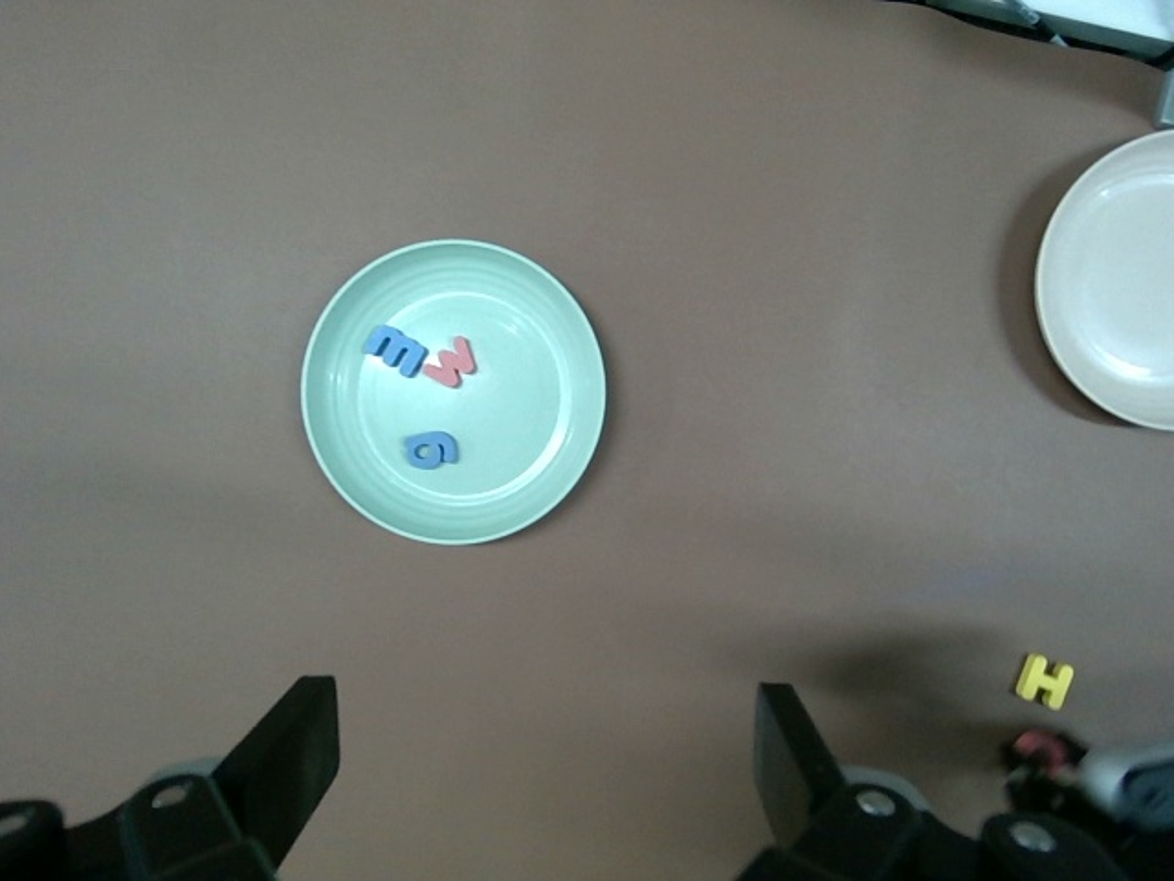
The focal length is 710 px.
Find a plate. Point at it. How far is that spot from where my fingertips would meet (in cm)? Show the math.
Where the fingertips would meet: at (548, 717), depth ≈ 16.4 cm
Plate: at (510, 395), depth ≈ 48.6 cm
Ahead = object depth − fingertip depth = 48.6 − 16.4 = 32.2 cm
Right of the fingertips ≈ -4.6 cm
Down from the fingertips ≈ -9.8 cm
Straight-line distance = √(ahead² + right² + down²) = √(32.2² + (-4.6)² + (-9.8)²) = 34.0 cm
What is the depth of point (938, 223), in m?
0.49
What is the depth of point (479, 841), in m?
0.50
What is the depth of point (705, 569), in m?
0.50
